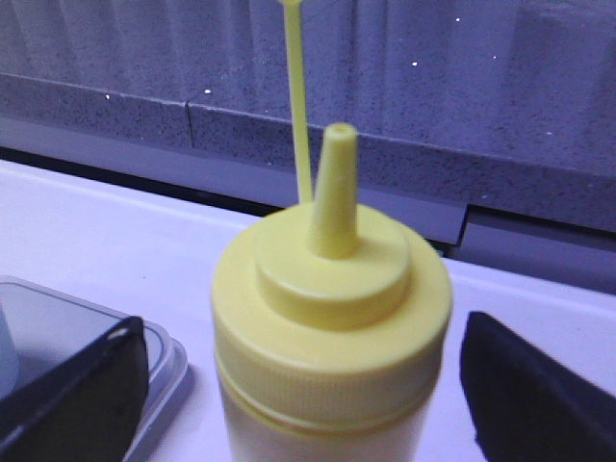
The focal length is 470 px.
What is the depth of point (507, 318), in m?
0.319
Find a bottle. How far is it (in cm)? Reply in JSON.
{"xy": [332, 295], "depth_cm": 9.8}
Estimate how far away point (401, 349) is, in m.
0.096
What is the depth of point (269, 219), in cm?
12.0
